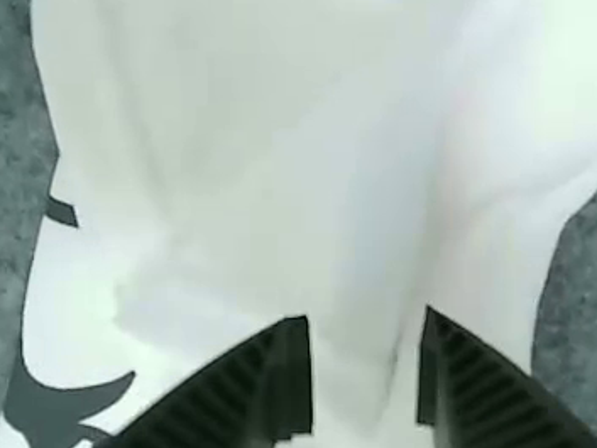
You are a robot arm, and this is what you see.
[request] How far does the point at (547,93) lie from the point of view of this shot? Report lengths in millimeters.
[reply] It's about 129 millimeters away.
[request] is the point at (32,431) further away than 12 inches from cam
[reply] nope
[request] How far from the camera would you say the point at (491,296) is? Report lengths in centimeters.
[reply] The depth is 14.3 centimeters.
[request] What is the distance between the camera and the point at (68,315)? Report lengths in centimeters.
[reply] Roughly 17.7 centimeters.
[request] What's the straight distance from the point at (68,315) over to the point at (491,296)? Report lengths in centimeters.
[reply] Close to 9.5 centimeters.
